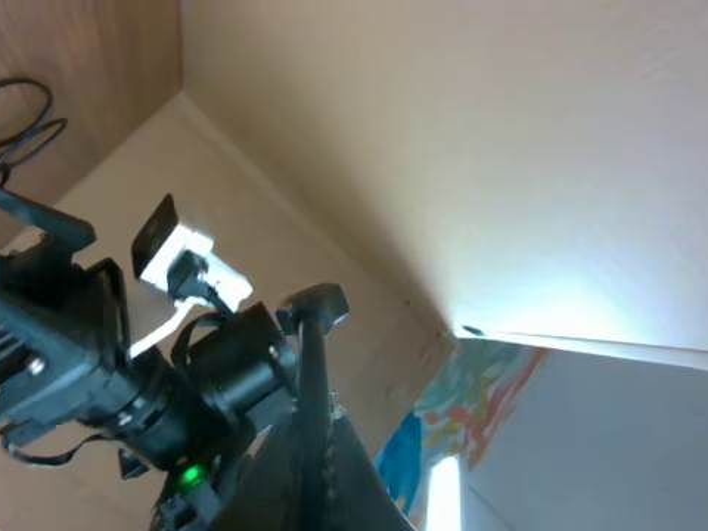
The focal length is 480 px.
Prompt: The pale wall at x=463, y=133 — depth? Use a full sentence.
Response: The range from the camera to the pale wall at x=463, y=133 is 49.6 centimetres.

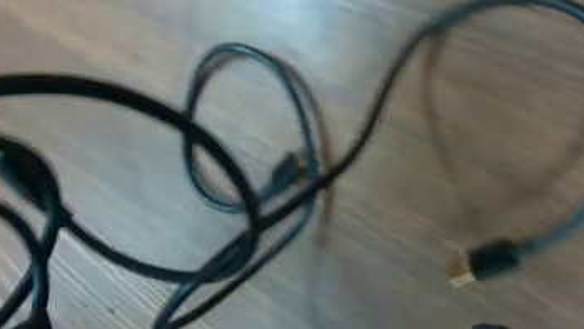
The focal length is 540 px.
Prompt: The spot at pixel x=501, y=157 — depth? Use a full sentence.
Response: The range from the camera to the spot at pixel x=501, y=157 is 26.8 centimetres.

